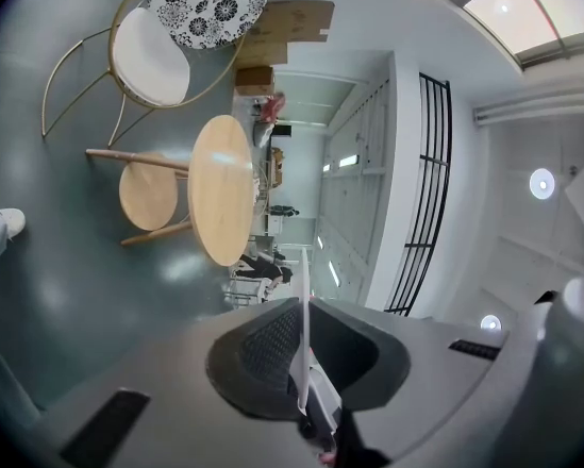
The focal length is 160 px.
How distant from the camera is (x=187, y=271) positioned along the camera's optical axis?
4.601ft

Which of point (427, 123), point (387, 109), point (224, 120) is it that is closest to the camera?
point (224, 120)

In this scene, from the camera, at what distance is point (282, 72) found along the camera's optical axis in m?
2.37

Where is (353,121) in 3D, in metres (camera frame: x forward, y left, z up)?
(3.719, -1.724, 3.178)

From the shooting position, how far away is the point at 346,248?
4.06 metres

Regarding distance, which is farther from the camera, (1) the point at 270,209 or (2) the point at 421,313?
(1) the point at 270,209

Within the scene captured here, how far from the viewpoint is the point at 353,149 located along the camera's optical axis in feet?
12.49

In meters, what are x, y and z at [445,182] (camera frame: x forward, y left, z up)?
(2.038, -2.695, 0.864)

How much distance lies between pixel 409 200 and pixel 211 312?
310.7 centimetres

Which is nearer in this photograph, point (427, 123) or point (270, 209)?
point (427, 123)

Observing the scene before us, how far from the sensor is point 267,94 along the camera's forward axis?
2.56m

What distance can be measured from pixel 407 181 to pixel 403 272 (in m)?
1.74

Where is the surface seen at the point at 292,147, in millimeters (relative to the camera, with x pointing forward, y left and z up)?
(6096, 37, 3593)

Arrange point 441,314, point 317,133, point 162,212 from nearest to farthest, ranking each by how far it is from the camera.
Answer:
point 162,212
point 441,314
point 317,133

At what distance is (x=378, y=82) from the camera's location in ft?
6.97

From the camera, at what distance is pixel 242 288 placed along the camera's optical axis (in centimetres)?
285.2

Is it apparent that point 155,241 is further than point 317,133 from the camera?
No

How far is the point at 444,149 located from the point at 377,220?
5.939 ft

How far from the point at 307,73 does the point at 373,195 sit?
2.88 metres

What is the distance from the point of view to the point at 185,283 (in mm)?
1359

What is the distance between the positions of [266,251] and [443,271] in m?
4.67

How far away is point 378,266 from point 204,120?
3.11 metres

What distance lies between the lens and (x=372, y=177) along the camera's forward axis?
9.530 feet
